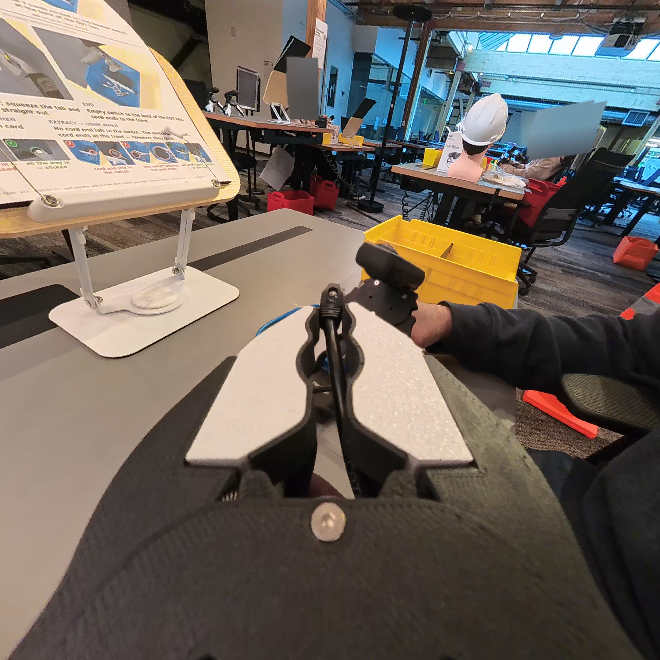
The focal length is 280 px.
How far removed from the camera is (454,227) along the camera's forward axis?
274.2cm

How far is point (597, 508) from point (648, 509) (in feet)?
0.155

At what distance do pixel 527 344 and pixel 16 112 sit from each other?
623 mm

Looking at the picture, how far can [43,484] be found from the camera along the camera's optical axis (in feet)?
0.757

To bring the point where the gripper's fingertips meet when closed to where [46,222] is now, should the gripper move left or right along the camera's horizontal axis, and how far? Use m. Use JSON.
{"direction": "left", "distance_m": 0.270}

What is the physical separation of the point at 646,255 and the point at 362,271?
456.6 cm

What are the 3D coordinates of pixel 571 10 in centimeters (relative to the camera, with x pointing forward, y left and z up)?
(466.6, -406.4, 539.0)

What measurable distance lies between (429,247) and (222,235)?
0.520 m

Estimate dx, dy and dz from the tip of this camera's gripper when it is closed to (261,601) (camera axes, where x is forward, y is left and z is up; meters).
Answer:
(-0.102, 0.010, -0.050)

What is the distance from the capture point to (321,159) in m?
3.309

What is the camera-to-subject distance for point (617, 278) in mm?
2993

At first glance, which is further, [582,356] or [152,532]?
[582,356]

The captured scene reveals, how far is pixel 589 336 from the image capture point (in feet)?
1.158

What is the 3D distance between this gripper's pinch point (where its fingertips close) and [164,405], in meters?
0.259

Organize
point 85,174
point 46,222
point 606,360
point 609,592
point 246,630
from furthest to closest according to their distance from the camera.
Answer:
point 606,360, point 85,174, point 46,222, point 609,592, point 246,630

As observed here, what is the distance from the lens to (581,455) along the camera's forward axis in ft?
3.770

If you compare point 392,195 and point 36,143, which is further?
point 392,195

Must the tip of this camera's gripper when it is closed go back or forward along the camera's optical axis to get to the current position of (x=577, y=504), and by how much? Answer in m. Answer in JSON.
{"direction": "forward", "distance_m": 0.138}

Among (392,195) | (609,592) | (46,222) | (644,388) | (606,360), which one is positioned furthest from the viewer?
(392,195)

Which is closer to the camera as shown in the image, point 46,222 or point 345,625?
point 345,625

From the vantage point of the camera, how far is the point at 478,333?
374mm

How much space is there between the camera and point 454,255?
0.657m

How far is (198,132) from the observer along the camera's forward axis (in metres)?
0.418

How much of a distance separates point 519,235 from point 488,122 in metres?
1.116

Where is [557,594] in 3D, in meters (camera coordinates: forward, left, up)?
(0.043, -0.036, -0.042)

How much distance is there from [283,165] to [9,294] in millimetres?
3628

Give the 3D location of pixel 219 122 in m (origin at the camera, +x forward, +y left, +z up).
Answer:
(2.141, 0.855, 1.607)
